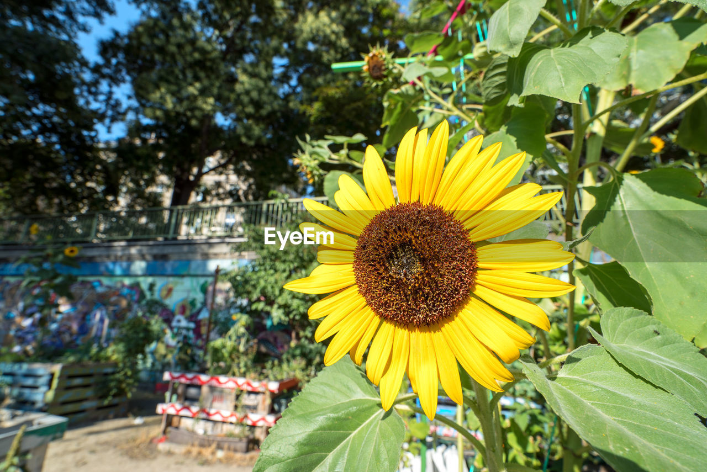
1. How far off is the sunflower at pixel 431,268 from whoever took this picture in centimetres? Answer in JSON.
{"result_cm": 32.1}
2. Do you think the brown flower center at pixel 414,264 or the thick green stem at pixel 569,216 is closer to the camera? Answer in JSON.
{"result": "brown flower center"}
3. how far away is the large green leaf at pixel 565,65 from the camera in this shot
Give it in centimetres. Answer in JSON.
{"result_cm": 32.5}
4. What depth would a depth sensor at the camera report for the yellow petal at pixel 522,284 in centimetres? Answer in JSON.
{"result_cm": 29.3}
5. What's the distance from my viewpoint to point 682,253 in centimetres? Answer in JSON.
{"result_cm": 33.8}
